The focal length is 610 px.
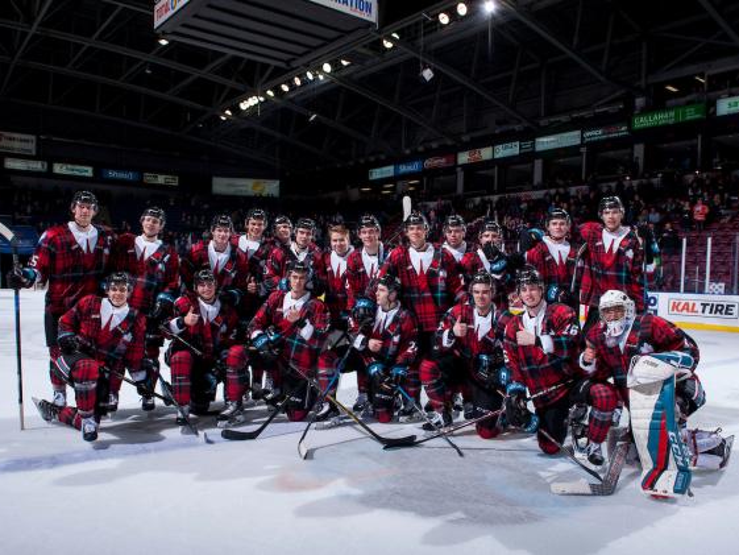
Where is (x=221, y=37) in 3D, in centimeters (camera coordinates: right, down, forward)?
(-286, -465, 1180)

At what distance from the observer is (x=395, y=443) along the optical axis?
352 cm

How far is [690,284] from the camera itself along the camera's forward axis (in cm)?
1086

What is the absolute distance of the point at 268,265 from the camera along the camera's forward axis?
4.98 metres

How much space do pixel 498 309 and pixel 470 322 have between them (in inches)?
11.5

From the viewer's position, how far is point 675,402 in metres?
2.72

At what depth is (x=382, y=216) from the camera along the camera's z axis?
25.9 metres

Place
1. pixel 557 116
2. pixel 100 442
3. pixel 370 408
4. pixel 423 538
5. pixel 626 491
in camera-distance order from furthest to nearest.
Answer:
pixel 557 116 → pixel 370 408 → pixel 100 442 → pixel 626 491 → pixel 423 538

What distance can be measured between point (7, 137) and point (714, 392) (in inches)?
1122

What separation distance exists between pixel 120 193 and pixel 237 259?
87.5ft

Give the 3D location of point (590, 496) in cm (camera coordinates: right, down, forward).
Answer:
(101, 100, 277)

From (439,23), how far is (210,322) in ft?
50.0

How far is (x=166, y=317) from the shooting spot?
14.7 feet

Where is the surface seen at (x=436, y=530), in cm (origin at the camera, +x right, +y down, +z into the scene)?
(26, 99, 238)

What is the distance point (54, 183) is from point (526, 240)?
1091 inches

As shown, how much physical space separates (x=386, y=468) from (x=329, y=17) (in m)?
9.62

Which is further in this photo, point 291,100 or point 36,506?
point 291,100

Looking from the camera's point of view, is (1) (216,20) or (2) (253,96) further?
(2) (253,96)

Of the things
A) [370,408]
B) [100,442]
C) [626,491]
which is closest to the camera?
[626,491]

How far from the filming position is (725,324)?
1055 centimetres

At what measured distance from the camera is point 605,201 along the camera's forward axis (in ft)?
14.3

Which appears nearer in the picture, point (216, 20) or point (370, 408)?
point (370, 408)

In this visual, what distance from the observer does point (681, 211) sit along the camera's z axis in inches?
598
